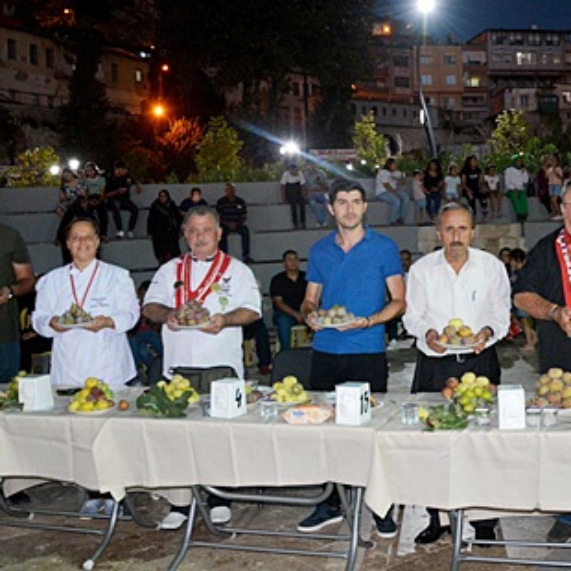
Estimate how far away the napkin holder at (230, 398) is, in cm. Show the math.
Opposite edges: (228, 377), (228, 419)
True size ≈ 19.3 cm
Apparent size = 419 − 377 = 42 px
Focal length ≈ 810 px
Depth = focal length × true size / apparent size = 810 × 19.3 / 42 = 372.2 cm
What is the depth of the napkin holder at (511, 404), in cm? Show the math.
Opposite edges: (510, 385), (512, 430)
True size ≈ 18.7 cm
Apparent size = √((512 − 510)² + (430 − 385)²) = 45 px
Depth = focal length × true size / apparent size = 810 × 18.7 / 45 = 336.6 cm
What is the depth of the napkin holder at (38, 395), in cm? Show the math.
Opposite edges: (17, 393), (54, 393)
True size ≈ 19.0 cm
Apparent size = 54 − 17 = 37 px
Depth = focal length × true size / apparent size = 810 × 19.0 / 37 = 415.9 cm
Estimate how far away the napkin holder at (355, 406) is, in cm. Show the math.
Opposite edges: (352, 382), (352, 426)
True size ≈ 19.6 cm
Apparent size = 426 − 382 = 44 px
Depth = focal length × true size / apparent size = 810 × 19.6 / 44 = 360.8 cm
